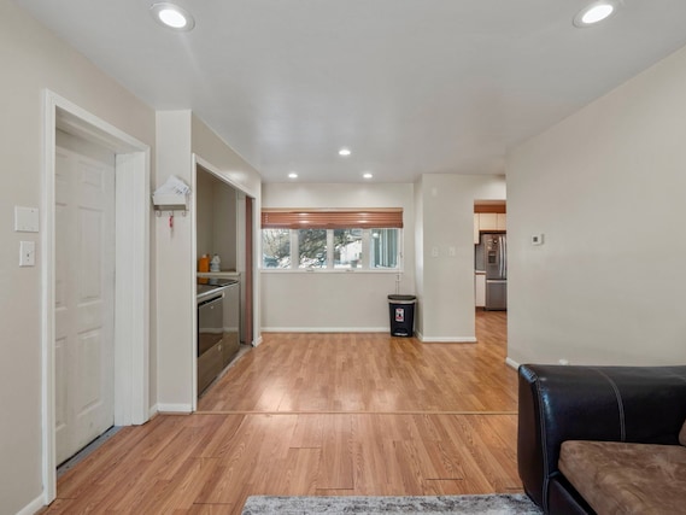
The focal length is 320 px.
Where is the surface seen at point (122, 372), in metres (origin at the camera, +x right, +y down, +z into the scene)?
(-1.60, 0.83, 2.34)

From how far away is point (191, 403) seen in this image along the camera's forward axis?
254 centimetres

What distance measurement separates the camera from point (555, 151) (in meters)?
2.78

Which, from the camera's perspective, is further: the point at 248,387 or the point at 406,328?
the point at 406,328

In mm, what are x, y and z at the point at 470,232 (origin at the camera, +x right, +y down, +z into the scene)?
(1823, -361, 4530)

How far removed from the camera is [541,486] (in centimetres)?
134

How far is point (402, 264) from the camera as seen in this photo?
5.12 meters

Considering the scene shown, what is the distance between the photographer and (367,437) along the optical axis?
2162 millimetres

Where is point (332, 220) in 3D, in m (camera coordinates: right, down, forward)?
(-0.17, -0.59, 5.03)

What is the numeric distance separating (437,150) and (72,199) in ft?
10.4

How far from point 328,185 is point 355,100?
2.77 meters

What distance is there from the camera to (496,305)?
7109mm

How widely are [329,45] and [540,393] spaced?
1.99 metres

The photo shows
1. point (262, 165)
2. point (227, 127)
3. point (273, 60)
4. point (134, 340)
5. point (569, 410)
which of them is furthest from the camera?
point (262, 165)

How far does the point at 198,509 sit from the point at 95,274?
1604mm

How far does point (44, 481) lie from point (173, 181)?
1885 mm

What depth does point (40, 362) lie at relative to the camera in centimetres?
158

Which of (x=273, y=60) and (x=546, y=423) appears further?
(x=273, y=60)

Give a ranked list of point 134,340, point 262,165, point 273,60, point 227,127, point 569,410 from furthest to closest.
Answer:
point 262,165 > point 227,127 > point 134,340 > point 273,60 > point 569,410

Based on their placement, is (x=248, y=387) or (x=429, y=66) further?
(x=248, y=387)

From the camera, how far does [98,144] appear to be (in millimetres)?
2150

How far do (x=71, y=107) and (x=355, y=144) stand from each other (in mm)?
2219

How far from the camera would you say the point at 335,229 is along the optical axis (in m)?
5.15
